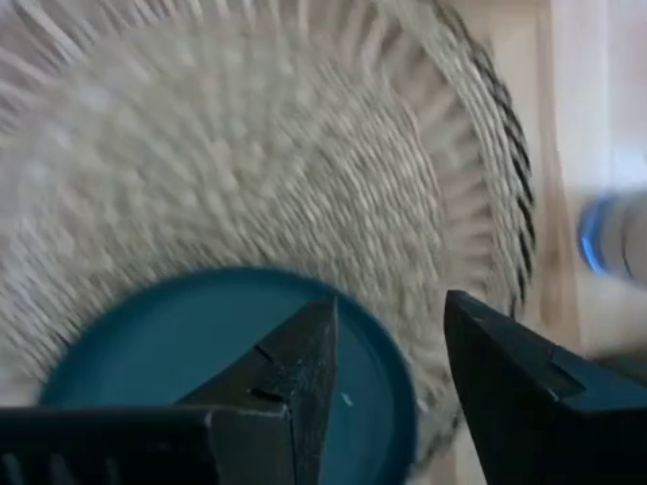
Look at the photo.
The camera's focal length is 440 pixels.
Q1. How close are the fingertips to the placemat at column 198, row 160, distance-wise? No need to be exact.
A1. ~17 cm

